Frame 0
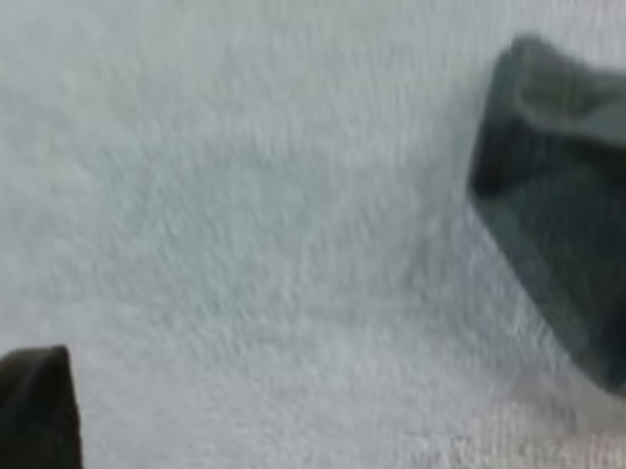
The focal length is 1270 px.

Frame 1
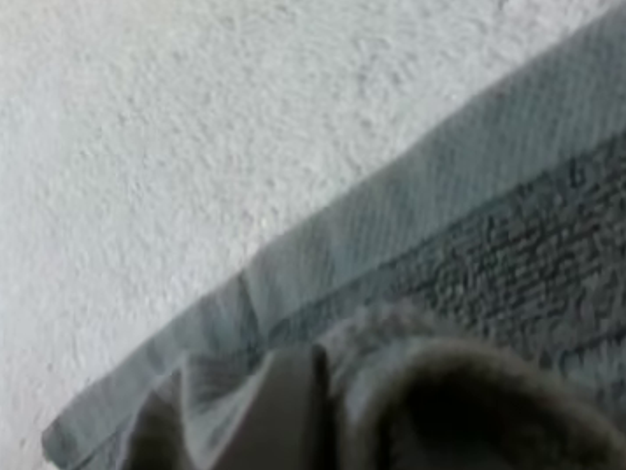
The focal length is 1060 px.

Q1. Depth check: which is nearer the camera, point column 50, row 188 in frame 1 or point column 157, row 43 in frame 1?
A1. Point column 157, row 43 in frame 1

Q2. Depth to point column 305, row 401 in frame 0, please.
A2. 323 mm

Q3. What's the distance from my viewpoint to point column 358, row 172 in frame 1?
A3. 196 mm

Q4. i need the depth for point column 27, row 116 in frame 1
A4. 317 mm

